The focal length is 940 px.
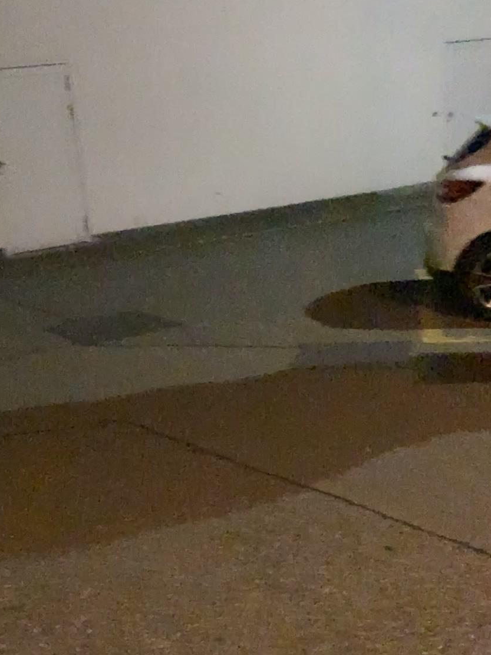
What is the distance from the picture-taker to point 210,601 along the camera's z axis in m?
2.97

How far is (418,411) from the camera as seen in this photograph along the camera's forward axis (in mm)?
4564

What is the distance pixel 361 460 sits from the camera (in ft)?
13.2

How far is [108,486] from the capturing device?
13.0ft

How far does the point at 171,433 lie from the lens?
4541 mm

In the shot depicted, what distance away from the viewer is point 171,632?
2805 mm

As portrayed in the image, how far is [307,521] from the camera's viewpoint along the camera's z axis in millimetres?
3480

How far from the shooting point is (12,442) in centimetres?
459
